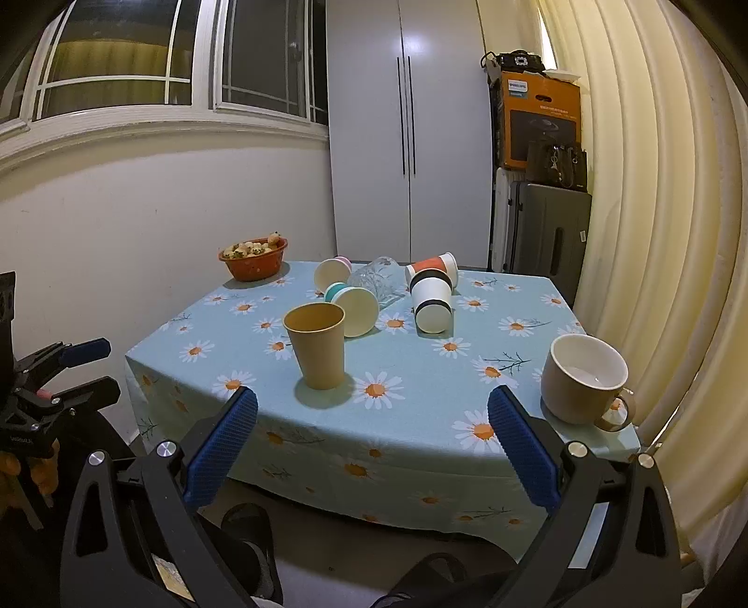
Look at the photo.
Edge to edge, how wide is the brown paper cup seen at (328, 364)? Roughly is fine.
Roughly 2 in
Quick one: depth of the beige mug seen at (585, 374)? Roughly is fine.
Roughly 11 in
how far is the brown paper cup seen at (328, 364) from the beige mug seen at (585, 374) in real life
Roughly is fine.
Roughly 12 in
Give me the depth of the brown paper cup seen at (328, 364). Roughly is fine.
Roughly 12 in
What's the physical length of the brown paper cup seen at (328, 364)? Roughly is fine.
Roughly 4 in
